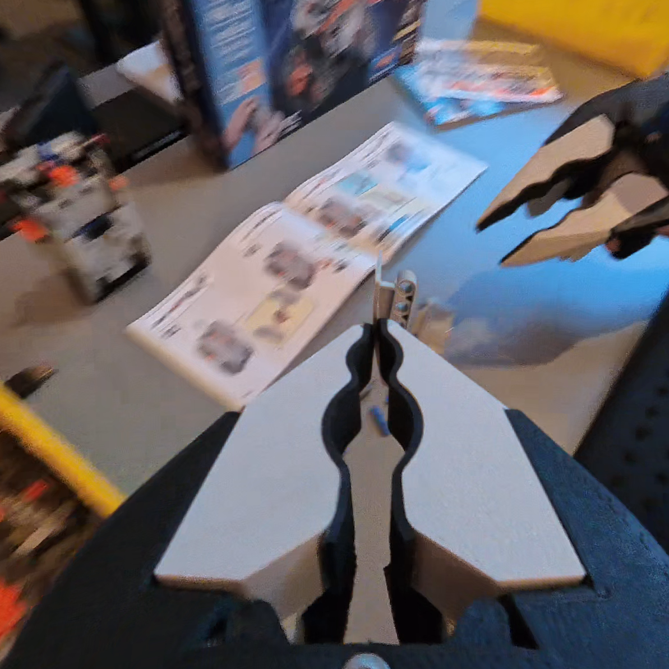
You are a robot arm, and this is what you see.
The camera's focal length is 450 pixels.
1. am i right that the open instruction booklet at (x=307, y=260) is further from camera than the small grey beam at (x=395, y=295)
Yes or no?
yes
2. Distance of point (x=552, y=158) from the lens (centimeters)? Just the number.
28.5
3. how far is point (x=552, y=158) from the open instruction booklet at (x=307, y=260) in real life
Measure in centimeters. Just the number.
20.3
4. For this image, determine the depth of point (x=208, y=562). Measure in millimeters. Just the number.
67
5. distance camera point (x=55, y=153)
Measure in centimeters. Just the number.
32.6
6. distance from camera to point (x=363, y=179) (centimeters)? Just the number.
47.7
